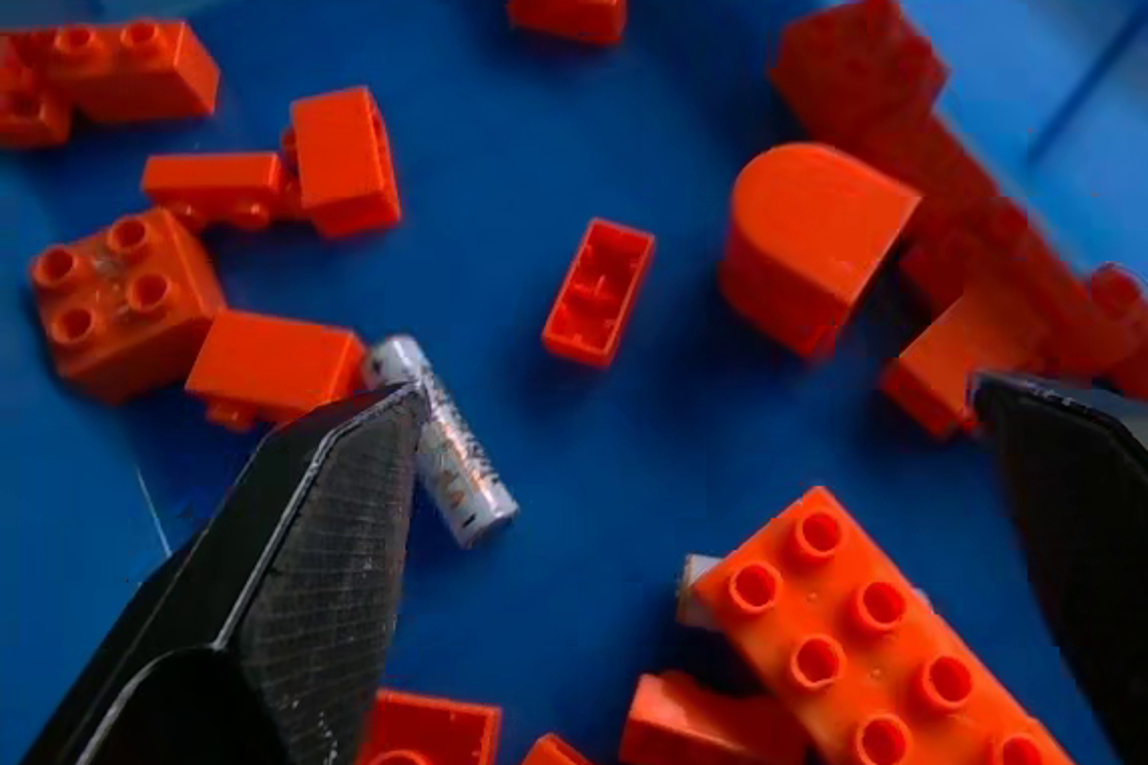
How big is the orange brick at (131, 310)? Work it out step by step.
Physical size ≈ 3.5 cm
Opposite edges: (102, 231), (159, 386)
Size in the image = √((159 - 102)² + (386 - 231)²) = 165 px
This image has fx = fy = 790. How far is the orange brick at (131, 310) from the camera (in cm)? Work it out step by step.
Distance = focal length × physical size / size in the image = 790 × 3.5 / 165 = 16.8 cm
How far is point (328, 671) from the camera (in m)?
0.068
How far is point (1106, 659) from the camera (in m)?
0.072
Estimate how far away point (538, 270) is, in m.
0.184
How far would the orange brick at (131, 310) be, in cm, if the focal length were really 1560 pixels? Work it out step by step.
Distance = focal length × physical size / size in the image = 1560 × 3.5 / 165 = 33.1 cm
